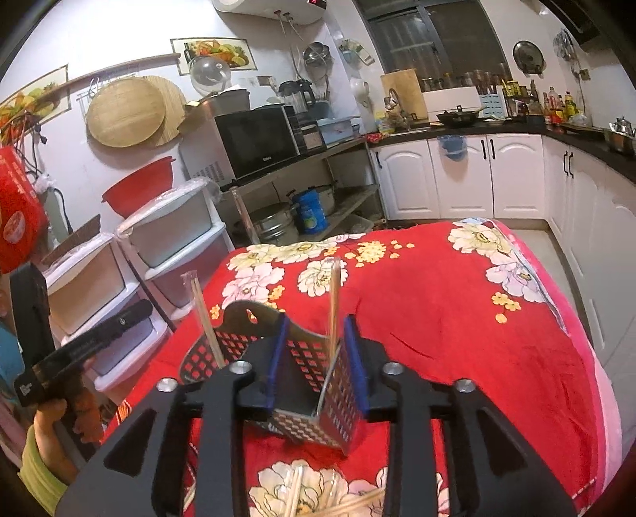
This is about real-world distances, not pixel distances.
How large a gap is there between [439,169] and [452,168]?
0.313ft

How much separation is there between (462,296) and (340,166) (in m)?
1.63

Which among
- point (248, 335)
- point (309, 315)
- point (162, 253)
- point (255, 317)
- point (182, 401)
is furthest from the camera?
point (162, 253)

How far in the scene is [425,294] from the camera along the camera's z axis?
359 millimetres

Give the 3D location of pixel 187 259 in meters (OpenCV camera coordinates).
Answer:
(-0.389, -0.006, 0.665)

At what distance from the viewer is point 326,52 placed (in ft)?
4.54

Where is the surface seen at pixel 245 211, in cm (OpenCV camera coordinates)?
(-24.2, -17.1, 79.9)

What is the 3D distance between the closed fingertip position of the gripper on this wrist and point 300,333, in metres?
0.09

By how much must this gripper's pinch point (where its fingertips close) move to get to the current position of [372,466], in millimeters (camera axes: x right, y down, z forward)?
(56, 169, 46)

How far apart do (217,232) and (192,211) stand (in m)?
0.11

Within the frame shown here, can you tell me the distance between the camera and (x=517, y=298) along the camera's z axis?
0.27 meters

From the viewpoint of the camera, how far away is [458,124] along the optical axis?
3.851 ft

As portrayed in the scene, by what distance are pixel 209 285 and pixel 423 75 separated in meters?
2.27

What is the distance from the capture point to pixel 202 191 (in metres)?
0.73

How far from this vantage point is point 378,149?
154.5 cm

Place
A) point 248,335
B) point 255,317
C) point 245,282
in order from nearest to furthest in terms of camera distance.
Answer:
point 255,317 → point 248,335 → point 245,282

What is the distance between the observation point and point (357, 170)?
5.587 ft

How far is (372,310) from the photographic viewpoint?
37.1cm

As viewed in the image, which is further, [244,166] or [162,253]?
[244,166]

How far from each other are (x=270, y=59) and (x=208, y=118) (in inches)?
42.25

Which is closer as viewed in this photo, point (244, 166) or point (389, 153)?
point (244, 166)

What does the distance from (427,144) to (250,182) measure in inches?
46.80

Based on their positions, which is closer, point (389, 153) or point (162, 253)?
point (162, 253)

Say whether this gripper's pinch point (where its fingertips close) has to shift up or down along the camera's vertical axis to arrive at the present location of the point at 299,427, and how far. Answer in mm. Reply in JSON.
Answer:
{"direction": "down", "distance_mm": 111}

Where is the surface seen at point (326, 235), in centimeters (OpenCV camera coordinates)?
(5.7, -13.7, 129.7)

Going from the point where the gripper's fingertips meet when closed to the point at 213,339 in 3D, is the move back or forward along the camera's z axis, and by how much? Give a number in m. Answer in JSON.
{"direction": "forward", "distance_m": 0.133}

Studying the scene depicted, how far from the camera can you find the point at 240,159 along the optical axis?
31.63 inches
